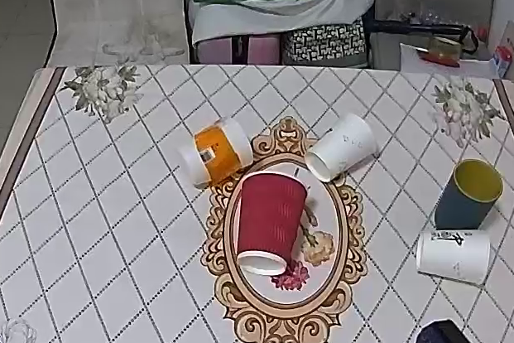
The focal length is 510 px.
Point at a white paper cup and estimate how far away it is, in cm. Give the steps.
Pixel: (349, 142)
Edge pixels: (307, 165), (370, 128)
Apparent size = √((370 - 307)² + (165 - 128)²) = 73 px
Actual size ≈ 10.4 cm
Depth = focal length · actual size / apparent size = 510 · 10.4 / 73 = 72.7 cm
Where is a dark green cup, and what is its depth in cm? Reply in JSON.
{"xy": [473, 186], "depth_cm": 58.8}
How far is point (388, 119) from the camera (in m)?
0.778
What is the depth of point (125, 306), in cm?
60.3
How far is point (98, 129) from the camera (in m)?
0.790
